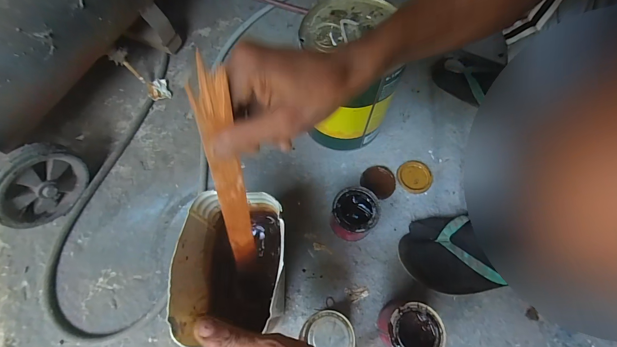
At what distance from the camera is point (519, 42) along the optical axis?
0.41 metres

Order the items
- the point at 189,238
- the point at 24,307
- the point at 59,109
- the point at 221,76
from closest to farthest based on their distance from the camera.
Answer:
the point at 221,76 < the point at 189,238 < the point at 24,307 < the point at 59,109

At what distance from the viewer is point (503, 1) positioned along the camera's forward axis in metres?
0.27

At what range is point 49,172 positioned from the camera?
0.46 metres

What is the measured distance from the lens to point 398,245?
1.592 feet

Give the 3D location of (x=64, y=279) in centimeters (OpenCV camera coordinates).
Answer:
(-39.8, 17.3, 48.1)

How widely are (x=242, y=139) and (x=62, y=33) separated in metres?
0.41

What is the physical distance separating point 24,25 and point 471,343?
2.512ft

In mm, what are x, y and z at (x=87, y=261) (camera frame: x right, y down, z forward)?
(-369, 147, 491)

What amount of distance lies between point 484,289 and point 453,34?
0.39 m

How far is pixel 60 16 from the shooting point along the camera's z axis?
0.41 metres

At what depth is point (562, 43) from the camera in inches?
15.12

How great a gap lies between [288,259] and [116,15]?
0.51m

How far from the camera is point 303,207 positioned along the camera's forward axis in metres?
0.53

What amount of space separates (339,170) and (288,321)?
0.895 feet

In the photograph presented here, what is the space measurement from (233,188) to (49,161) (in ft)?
1.21

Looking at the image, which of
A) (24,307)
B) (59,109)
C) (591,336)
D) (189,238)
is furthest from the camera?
(59,109)

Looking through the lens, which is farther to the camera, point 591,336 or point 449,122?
point 449,122

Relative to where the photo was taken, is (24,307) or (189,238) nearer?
(189,238)

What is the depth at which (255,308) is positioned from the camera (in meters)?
0.43

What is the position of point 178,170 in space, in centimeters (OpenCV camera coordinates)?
(-24.6, -0.6, 55.8)

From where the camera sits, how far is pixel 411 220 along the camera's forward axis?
51.9 cm

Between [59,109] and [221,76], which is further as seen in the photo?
[59,109]
